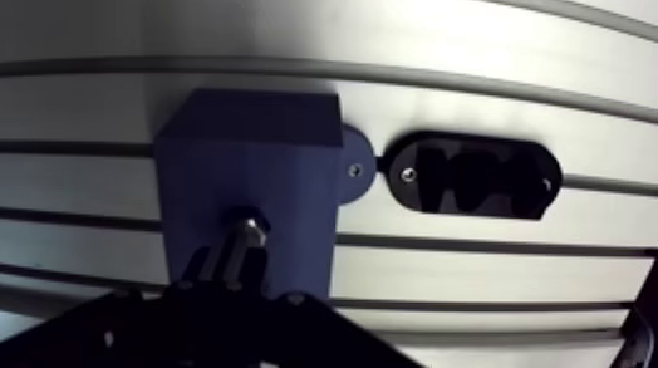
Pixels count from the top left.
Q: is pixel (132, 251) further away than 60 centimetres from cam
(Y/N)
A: N
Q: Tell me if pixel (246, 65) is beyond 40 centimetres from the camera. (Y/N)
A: N
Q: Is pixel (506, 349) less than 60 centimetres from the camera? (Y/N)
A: Y
